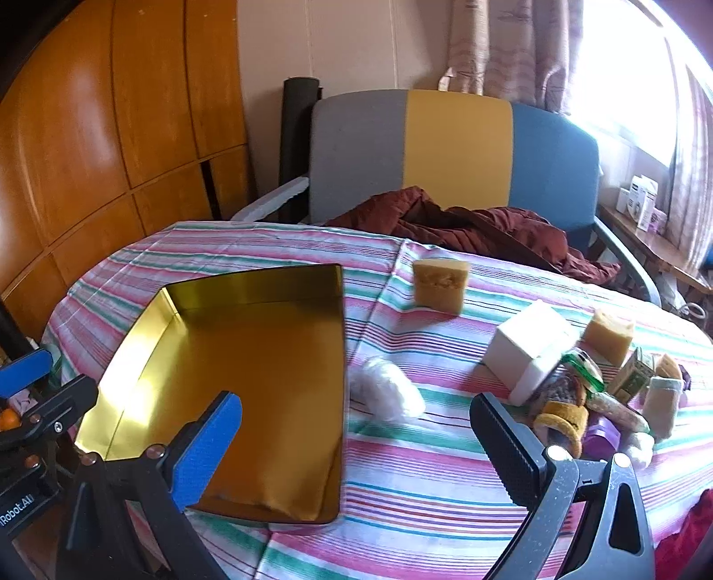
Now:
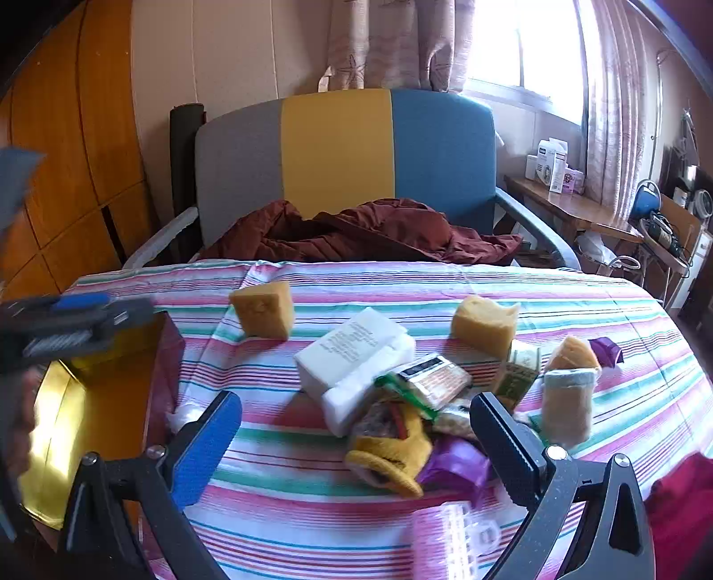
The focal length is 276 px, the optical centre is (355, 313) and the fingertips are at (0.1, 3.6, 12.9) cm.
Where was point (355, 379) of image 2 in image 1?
[551, 353]
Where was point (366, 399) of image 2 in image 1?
[552, 373]
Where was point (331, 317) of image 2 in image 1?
[493, 303]
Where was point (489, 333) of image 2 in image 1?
[614, 340]
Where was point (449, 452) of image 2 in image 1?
[598, 424]
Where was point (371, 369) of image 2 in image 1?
[559, 347]
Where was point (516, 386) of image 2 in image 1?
[636, 382]
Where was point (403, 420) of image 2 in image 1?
[580, 391]
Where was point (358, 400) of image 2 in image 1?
[552, 371]
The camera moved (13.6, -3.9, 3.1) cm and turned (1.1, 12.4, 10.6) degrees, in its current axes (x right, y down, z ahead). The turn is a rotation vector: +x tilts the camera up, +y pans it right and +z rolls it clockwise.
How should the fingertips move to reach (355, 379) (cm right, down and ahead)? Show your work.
Match in image 1: (551, 353)
Lens distortion: too large to triangulate
Depth: about 20.8 cm
Right of the camera = (x - centre x) * depth / focal length = (355 - 355) * 20.8 / 276 = 0.0 cm
Down from the camera = (y - centre y) * depth / focal length = (379 - 313) * 20.8 / 276 = 5.0 cm
Offset = (right, down, depth) - fingertips = (0.0, 5.0, 20.8) - (0.1, 3.6, 12.9) = (-0.1, 1.4, 7.9) cm
If I closed now, would that point be between the fingertips? no
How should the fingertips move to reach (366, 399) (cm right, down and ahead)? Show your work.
Match in image 1: (552, 373)
Lens distortion: too large to triangulate
Depth: about 20.5 cm
Right of the camera: about 0.9 cm
Down from the camera: about 6.7 cm
Offset = (right, down, depth) - fingertips = (0.9, 6.7, 20.5) - (0.1, 3.6, 12.9) = (0.8, 3.1, 7.6) cm
If I closed now, would that point be between the fingertips? no
